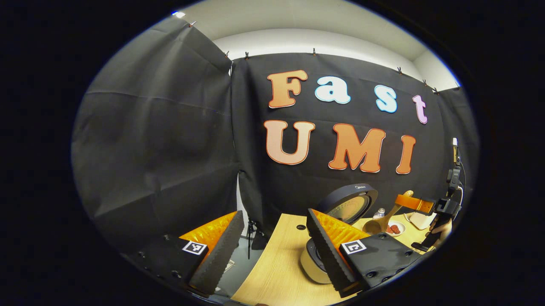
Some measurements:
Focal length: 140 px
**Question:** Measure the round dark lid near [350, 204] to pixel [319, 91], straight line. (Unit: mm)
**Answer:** 771 millimetres

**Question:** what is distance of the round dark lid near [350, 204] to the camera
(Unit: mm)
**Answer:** 337 millimetres

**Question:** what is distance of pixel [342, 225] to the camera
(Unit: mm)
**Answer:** 97 millimetres

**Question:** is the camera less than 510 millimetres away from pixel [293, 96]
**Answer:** no

